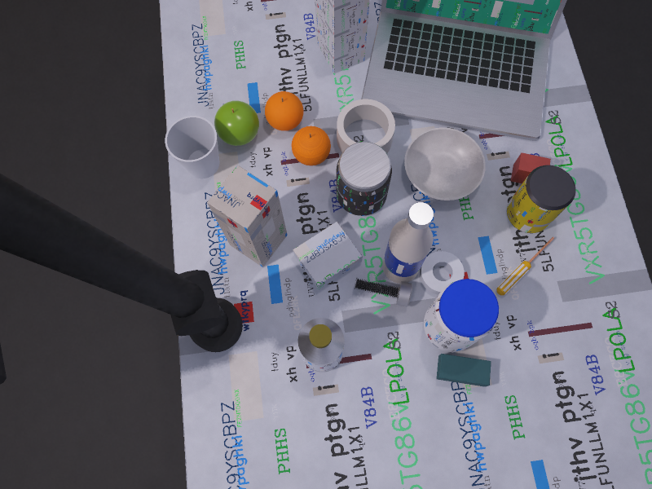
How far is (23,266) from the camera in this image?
1.70 m

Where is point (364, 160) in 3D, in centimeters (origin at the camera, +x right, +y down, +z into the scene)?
(5.9, -12.8, 87.9)

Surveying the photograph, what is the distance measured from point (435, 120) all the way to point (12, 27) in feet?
5.47

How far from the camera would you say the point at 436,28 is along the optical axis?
3.508ft

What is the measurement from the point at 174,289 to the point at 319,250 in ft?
1.07

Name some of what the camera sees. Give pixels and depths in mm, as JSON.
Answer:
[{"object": "screwdriver", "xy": [517, 274], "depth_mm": 916}, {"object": "bottle", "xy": [321, 344], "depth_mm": 755}]

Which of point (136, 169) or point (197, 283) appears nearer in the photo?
point (197, 283)

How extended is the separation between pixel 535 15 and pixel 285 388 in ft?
2.56

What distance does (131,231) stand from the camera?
172.7 cm

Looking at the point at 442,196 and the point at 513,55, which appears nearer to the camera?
the point at 442,196

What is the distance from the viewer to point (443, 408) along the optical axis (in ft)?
2.85

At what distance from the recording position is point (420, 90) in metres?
1.03

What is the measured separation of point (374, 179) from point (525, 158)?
270 mm

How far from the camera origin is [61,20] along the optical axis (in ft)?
6.47

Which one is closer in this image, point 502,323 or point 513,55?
point 502,323

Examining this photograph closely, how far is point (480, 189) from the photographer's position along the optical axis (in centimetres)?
98.0

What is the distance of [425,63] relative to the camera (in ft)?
3.43

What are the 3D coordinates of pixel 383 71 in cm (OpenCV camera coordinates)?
(10.4, -31.3, 104.3)
